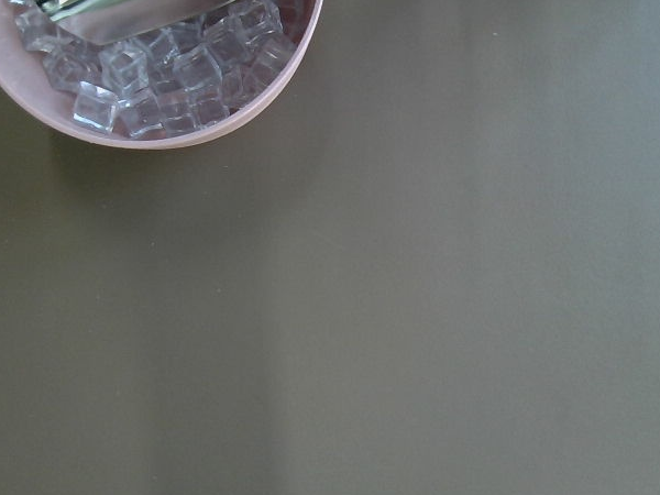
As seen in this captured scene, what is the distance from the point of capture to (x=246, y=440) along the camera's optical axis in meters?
0.357

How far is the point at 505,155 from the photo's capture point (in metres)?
0.360

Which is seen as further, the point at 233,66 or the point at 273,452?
the point at 273,452

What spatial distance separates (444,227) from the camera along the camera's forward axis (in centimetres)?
35.9

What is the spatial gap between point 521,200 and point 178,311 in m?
0.255

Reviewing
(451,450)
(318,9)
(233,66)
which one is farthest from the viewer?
(451,450)

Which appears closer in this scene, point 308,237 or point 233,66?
point 233,66

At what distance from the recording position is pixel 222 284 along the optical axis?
36.0cm

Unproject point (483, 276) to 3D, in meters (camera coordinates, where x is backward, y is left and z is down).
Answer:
(-0.358, -0.108, 0.020)

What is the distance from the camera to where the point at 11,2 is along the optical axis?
29.5 centimetres

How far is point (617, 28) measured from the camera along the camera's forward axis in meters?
0.361

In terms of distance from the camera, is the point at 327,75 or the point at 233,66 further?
the point at 327,75

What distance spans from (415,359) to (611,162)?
0.196 m

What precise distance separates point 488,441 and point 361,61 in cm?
28.3

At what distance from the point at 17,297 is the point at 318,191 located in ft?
0.749

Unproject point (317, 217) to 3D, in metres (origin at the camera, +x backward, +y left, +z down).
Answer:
(-0.361, 0.009, -0.021)

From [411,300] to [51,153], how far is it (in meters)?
0.279

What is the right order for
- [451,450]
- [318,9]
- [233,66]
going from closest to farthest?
[318,9], [233,66], [451,450]

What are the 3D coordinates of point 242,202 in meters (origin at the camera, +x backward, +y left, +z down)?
(-0.362, 0.062, -0.032)

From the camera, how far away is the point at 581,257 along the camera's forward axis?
1.173 ft

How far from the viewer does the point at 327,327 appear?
35.9cm

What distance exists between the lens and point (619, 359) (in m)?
0.356

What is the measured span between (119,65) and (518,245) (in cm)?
28.6
